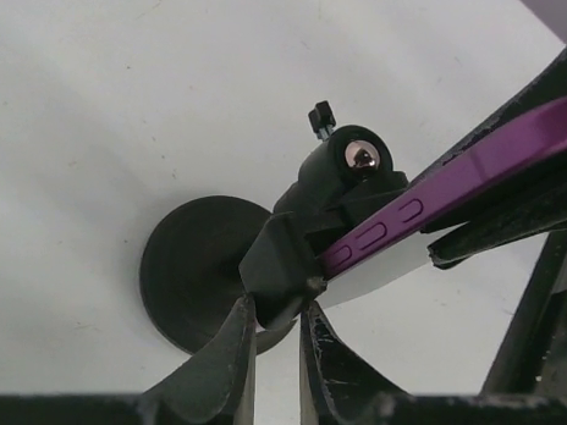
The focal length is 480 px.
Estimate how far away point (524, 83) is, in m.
0.515
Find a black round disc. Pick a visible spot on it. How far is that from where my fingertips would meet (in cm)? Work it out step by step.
Where the fingertips would meet: at (278, 300), depth ≈ 14.9 cm
Black round disc: at (197, 248), depth ≈ 31.3 cm
Ahead = object depth − fingertip depth = 31.3 − 14.9 = 16.4 cm
Right of the fingertips ≈ -5.5 cm
Down from the fingertips ≈ -1.4 cm
Distance = √(ahead² + right² + down²) = √(16.4² + (-5.5)² + (-1.4)²) = 17.4 cm
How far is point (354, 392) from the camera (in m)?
0.076
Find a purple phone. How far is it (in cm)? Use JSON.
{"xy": [566, 122], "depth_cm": 7.8}
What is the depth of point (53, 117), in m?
0.318
